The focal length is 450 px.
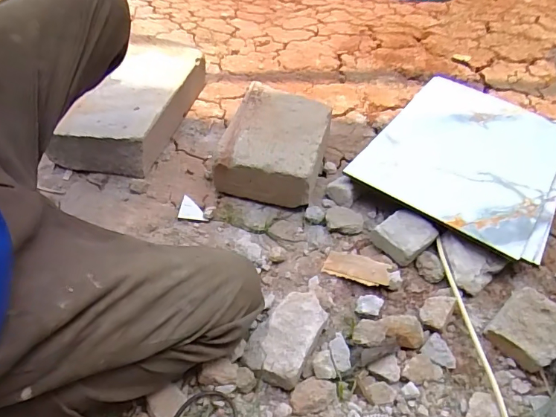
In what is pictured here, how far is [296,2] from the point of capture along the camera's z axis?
1.77 meters

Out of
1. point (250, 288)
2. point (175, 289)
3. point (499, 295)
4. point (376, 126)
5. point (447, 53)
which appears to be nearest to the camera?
point (175, 289)

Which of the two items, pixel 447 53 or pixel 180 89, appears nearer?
pixel 180 89

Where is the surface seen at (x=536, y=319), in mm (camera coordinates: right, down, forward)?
(414, 179, 713)

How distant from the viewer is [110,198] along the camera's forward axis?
2.945 ft

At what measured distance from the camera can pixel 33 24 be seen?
1.886ft

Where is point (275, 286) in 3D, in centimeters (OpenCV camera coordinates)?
(-0.6, 14.3, 80.5)

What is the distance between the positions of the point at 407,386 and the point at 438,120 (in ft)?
2.12

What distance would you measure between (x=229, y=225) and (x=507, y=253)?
515 millimetres

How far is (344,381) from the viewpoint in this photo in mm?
675

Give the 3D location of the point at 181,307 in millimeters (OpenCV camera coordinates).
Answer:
(-122, 126, 559)

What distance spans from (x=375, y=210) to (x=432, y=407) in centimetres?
41.1

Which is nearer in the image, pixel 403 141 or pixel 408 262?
pixel 408 262

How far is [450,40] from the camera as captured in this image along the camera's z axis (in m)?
1.45

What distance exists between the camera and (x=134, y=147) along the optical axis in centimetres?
89.7

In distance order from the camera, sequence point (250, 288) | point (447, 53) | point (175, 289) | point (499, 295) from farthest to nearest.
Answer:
point (447, 53)
point (499, 295)
point (250, 288)
point (175, 289)

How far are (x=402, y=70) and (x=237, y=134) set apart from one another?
1.977 ft

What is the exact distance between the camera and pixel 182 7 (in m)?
1.54

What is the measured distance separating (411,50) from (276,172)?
0.75m

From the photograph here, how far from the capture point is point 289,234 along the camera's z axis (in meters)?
0.88

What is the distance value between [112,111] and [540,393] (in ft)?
3.06

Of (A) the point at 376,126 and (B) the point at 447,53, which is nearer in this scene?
(A) the point at 376,126

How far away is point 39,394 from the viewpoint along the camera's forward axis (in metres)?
0.46
